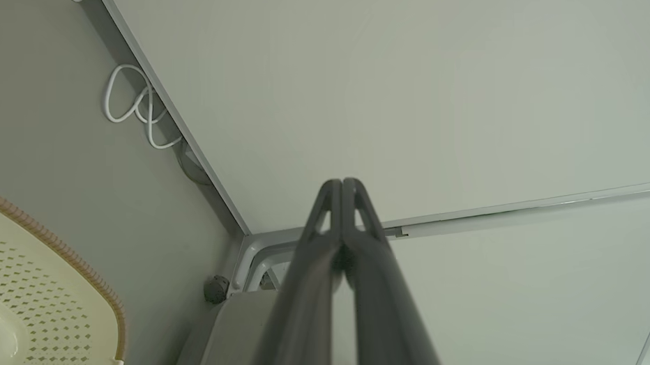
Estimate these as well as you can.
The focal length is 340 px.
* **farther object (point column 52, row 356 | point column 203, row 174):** point column 203, row 174
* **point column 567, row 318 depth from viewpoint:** 1012 mm
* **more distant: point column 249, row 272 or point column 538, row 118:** point column 249, row 272
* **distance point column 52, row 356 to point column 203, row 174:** 512 mm
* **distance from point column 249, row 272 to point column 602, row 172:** 898 mm
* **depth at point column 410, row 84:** 635 mm
